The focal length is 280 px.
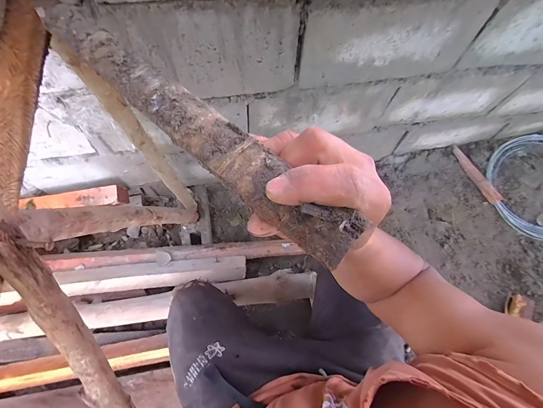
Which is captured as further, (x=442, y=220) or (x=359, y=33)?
(x=442, y=220)

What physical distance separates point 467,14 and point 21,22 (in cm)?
71.8

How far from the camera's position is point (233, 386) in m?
0.511

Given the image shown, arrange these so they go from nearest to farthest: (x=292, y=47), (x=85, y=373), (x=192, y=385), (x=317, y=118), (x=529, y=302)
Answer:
1. (x=85, y=373)
2. (x=192, y=385)
3. (x=292, y=47)
4. (x=317, y=118)
5. (x=529, y=302)

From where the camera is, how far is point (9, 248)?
0.661 ft

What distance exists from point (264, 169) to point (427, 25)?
618 millimetres

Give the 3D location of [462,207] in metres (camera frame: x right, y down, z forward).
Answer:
(0.692, 0.012, 1.025)

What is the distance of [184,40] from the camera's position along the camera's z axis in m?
0.525

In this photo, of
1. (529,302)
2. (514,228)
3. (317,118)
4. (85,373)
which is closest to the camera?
(85,373)

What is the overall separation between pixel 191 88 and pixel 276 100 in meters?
0.202

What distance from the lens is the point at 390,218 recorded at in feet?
3.346

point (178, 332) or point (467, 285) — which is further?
point (467, 285)

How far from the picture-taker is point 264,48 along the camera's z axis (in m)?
0.567

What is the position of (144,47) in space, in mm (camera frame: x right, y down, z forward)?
(-233, -286, 519)

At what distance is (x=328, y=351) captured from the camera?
1.678ft

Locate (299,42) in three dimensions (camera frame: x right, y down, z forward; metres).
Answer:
(0.057, -0.325, 0.573)

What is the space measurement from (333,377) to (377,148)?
2.537ft

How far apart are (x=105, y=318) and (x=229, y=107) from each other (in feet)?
2.182

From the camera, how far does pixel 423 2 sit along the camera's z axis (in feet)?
1.682

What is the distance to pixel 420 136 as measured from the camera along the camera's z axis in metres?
1.008

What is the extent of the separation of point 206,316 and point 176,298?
98mm

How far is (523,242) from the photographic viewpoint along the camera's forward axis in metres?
0.960
